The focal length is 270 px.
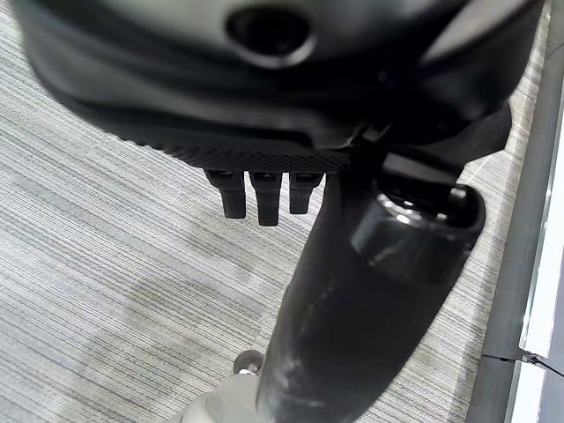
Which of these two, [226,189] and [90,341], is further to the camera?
[90,341]

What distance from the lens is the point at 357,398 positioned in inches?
4.63

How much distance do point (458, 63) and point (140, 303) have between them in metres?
0.565

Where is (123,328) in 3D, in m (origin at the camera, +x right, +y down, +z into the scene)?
(-0.306, 0.189, 0.475)

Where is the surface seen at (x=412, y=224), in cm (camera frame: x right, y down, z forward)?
(3.6, 0.1, 8.2)

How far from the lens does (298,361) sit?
11.7 cm

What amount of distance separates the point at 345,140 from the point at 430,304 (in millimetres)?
64

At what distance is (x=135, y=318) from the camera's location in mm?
481

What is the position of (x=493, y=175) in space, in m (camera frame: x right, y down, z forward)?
(0.527, -0.123, 0.716)

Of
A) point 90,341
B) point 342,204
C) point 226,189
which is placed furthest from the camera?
point 90,341

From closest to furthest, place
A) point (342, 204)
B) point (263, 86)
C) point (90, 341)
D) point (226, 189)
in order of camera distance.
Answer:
point (263, 86), point (342, 204), point (226, 189), point (90, 341)

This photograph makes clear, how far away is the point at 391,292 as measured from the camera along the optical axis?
0.092 metres

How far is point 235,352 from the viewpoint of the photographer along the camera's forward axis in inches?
19.81

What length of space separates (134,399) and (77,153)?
46.4cm

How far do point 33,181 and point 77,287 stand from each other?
21.5 cm

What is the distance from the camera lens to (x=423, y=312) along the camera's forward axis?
0.096 meters

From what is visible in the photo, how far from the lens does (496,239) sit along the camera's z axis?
26.49 inches

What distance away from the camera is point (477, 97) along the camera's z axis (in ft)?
0.229

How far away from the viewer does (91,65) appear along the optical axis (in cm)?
6.2

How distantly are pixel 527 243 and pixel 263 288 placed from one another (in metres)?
0.604

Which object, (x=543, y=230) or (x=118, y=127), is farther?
(x=543, y=230)

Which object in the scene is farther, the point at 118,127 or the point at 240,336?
the point at 240,336

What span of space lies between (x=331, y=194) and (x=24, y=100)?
730 mm
